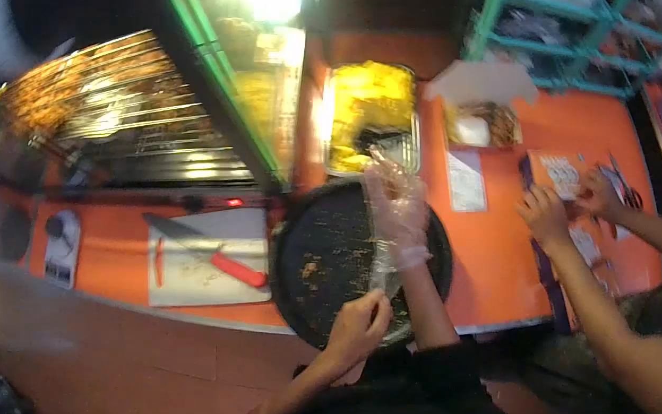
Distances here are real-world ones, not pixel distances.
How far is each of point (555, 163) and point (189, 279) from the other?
34.01 inches

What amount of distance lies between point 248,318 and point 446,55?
1159mm

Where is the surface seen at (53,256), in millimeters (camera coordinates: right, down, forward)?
(-790, 161, 678)

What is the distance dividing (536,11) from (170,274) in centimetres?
101.2

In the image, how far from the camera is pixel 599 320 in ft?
1.127

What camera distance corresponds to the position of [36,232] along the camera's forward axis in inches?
27.89

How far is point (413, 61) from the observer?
1.032m

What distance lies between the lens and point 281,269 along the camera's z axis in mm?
616

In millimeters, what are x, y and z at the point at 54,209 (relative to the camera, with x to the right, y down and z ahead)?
(-828, 24, 719)

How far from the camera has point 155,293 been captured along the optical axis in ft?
2.187

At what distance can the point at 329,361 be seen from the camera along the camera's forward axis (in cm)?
40.1

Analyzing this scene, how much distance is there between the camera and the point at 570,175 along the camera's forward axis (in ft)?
1.983

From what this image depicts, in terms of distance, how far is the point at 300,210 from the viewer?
0.652 meters

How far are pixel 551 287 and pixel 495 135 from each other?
0.366 m

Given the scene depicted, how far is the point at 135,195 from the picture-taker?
68.1cm

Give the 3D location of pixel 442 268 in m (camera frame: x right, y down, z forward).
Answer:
(0.211, 0.118, 0.587)

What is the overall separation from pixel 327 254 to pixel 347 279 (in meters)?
0.064

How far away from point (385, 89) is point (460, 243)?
379 millimetres
